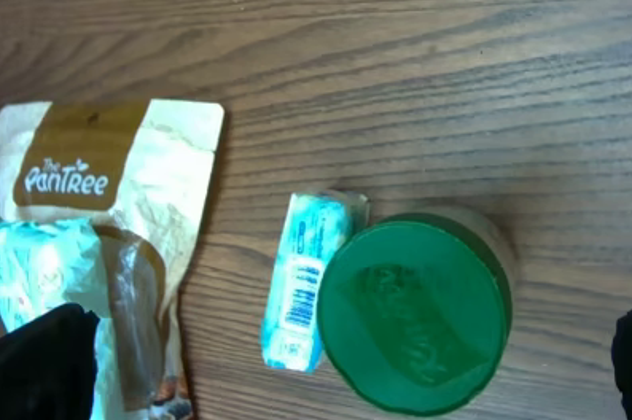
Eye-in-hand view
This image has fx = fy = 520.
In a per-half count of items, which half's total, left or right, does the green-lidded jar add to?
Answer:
Right
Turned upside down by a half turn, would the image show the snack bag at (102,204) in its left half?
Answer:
No
